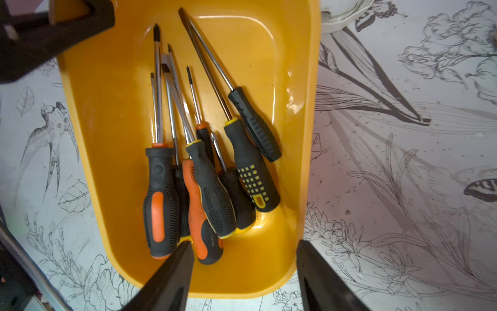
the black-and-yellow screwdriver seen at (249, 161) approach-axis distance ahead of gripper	7.2 cm
